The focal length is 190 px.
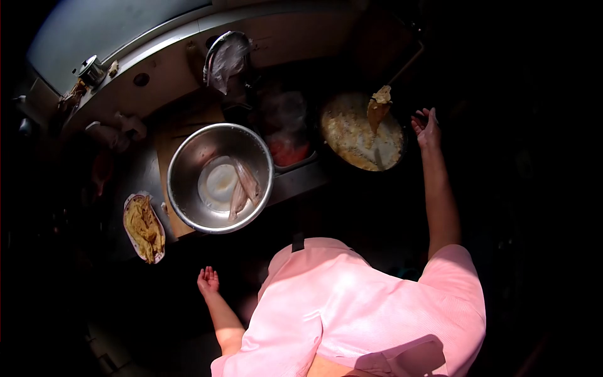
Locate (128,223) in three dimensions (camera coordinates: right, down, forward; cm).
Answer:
(-62.1, 13.8, 54.6)

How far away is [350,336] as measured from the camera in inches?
6.59

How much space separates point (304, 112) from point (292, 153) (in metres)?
0.183

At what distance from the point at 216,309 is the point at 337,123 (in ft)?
2.503

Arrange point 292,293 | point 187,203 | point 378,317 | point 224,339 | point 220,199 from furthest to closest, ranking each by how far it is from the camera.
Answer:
point 220,199, point 187,203, point 224,339, point 292,293, point 378,317

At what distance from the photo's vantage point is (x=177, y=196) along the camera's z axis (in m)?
0.567

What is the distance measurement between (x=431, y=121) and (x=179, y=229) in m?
0.870

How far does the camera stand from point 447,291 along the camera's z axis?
0.541 feet

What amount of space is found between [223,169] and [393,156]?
0.648 metres

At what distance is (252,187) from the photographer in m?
0.646

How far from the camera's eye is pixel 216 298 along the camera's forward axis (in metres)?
0.530

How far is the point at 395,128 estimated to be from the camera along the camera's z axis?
0.692m

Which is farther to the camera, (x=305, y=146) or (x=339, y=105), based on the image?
(x=305, y=146)

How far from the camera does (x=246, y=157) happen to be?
0.679 metres

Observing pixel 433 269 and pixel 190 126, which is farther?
pixel 190 126

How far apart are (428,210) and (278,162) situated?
59.4 centimetres

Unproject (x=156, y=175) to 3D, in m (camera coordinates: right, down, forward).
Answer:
(-0.547, -0.051, 0.661)

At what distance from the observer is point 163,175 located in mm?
656

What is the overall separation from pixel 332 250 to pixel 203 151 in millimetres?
552

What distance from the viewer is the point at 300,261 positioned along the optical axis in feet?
1.296

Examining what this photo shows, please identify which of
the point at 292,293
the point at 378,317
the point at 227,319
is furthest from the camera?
the point at 227,319

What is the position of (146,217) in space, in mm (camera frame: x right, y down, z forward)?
(-533, 114, 574)

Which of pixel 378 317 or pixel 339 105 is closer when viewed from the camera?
pixel 378 317
